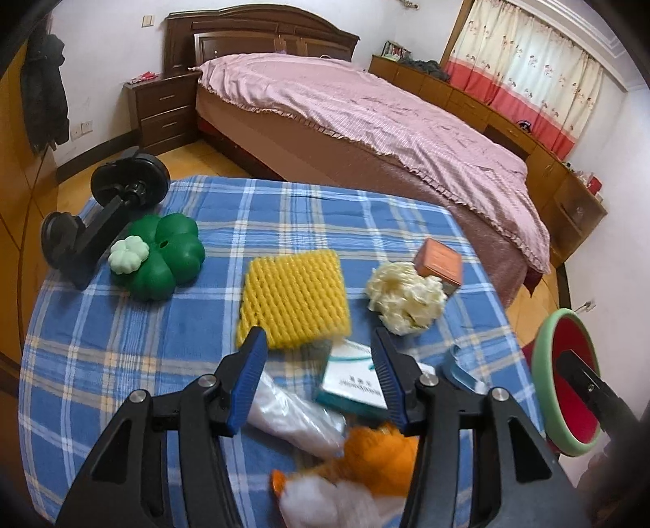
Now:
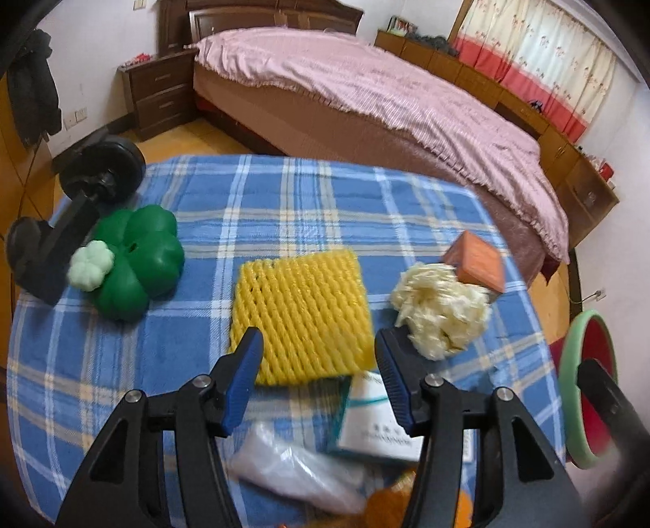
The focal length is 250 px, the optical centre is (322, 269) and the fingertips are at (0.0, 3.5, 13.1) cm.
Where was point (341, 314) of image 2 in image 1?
[325, 294]
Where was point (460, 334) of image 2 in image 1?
[420, 313]
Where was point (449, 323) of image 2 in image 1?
[409, 304]
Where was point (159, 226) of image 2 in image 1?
[183, 229]
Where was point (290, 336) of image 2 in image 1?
[286, 309]
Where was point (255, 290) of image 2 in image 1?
[261, 278]
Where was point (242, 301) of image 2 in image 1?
[251, 285]
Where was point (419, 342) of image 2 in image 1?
[386, 320]
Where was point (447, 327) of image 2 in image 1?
[408, 307]
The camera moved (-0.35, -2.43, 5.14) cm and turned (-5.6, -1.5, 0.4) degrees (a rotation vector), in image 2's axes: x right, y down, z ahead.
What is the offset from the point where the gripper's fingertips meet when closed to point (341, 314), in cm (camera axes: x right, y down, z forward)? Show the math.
Match in image 1: (325, 294)
Lens distortion: small
Without the rotation = (325, 294) rotated by (5.6, 1.5, -0.4) degrees = (332, 269)
Parallax in y = 269 − 314 = -45 px
Pixels from centre = 269 − 269 = 0 px
Depth = (focal length × move down − pixels from centre × move ahead) ÷ parallax = (250 × (-2.43) − 0 × 5.14) ÷ (-45) = (-607.5 − 0) ÷ (-45) = -607.5 ÷ (-45) = 13.5 cm
Right of the camera = (x − centre x) × depth ÷ focal length = (341 − 322) × 13.5 ÷ 250 = 1.0 cm
Down from the camera = (y − centre y) × depth ÷ focal length = (314 − 269) × 13.5 ÷ 250 = 2.4 cm
From the fingertips = (right, down, depth) − fingertips = (1.0, 2.4, 13.5) − (0.0, 3.5, 13.1) = (1.0, -1.1, 0.4) cm
Would closing now pinch that exact spot? maybe
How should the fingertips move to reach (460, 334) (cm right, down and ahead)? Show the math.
Match in image 1: (420, 313)
Lens distortion: too large to triangulate
Depth by eye ≈ 13.7 cm
Right of the camera ≈ 8.7 cm
Down from the camera ≈ 4.1 cm
From the fingertips = (right, down, depth) − fingertips = (8.7, 4.1, 13.7) − (0.0, 3.5, 13.1) = (8.7, 0.6, 0.6) cm
Would closing now pinch that exact spot? no
